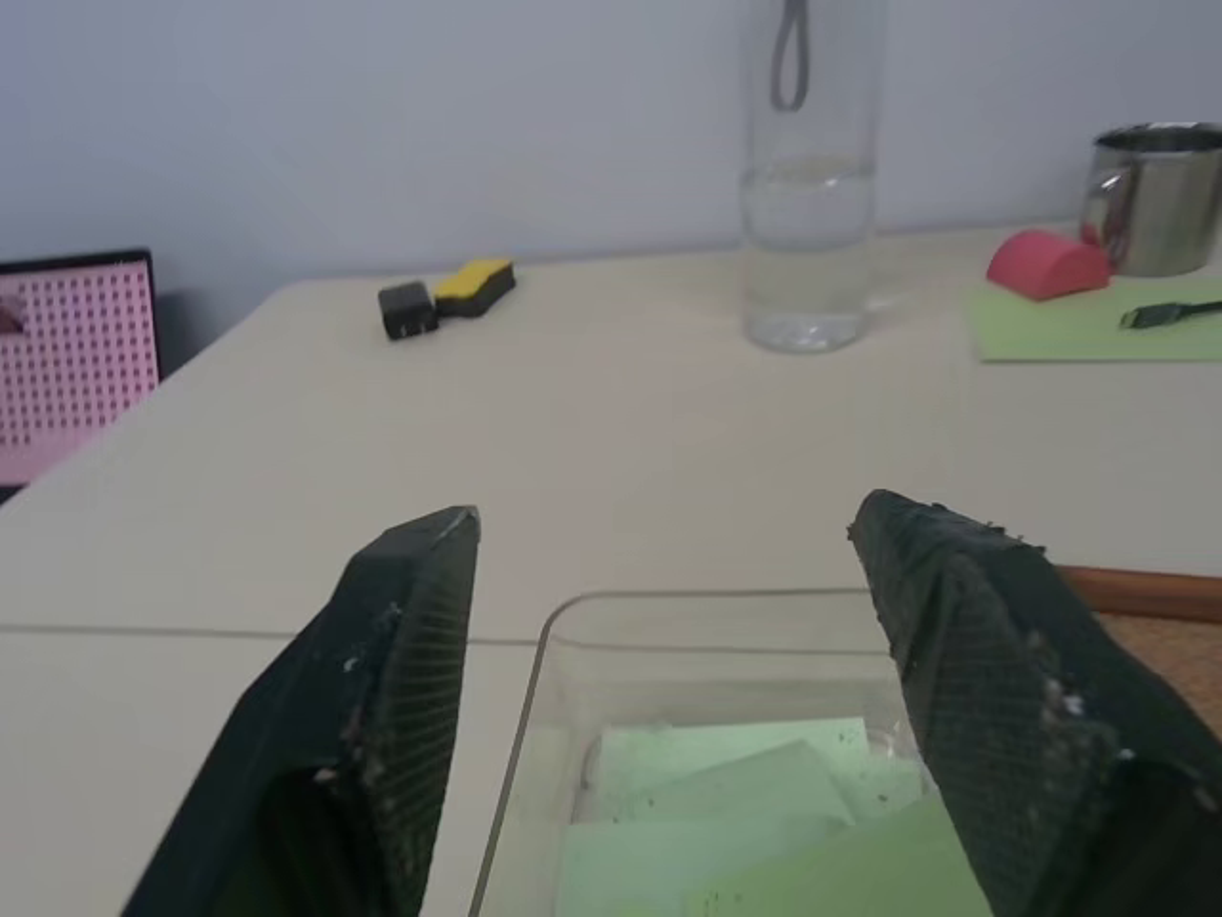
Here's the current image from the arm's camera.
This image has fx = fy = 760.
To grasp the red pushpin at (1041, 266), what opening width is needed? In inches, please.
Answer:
1.6in
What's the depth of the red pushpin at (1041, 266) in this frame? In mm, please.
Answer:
454mm
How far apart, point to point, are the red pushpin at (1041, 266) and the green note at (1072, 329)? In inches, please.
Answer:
2.1in
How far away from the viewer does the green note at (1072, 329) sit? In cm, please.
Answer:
42.4cm
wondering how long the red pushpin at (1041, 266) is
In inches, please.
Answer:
2.6in
